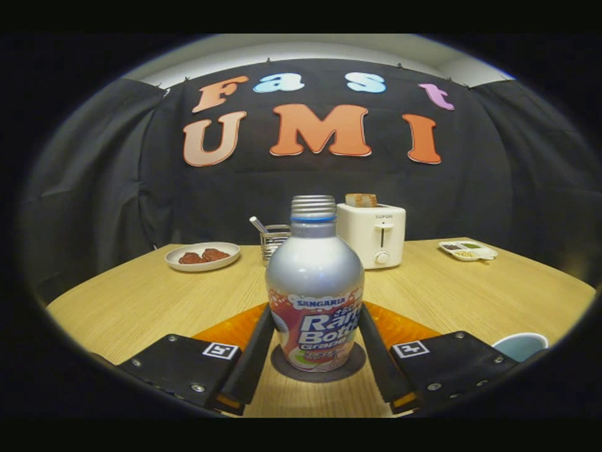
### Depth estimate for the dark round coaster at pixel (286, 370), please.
13.4 centimetres

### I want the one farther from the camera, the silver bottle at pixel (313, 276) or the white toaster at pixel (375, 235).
The white toaster

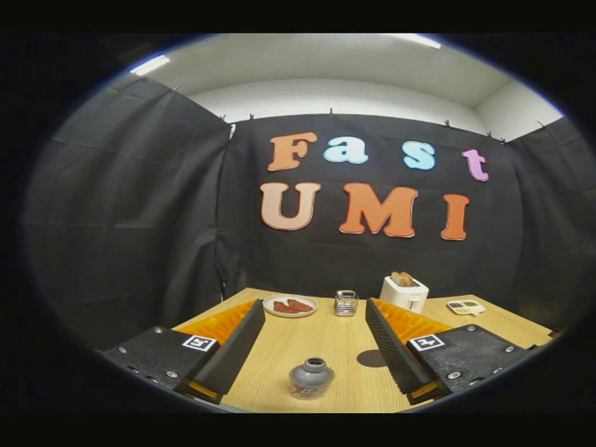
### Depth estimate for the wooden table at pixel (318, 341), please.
50.5 centimetres

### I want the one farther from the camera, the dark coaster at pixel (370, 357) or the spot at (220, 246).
The spot at (220, 246)

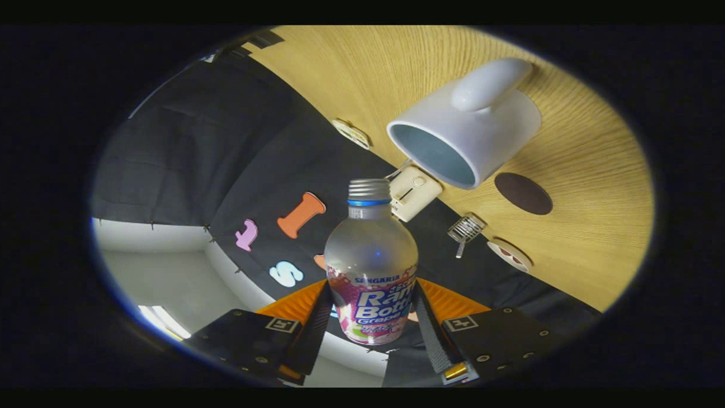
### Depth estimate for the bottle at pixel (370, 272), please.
9.8 centimetres

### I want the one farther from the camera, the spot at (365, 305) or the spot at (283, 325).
The spot at (365, 305)

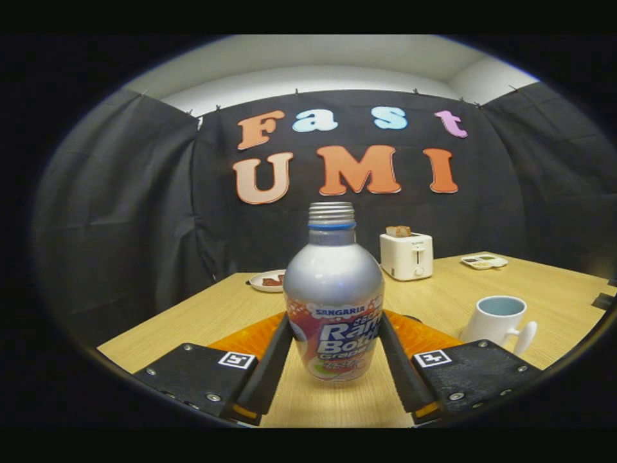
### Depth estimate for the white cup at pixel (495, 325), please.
15.2 centimetres

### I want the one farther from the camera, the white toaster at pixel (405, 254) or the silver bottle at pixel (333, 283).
The white toaster

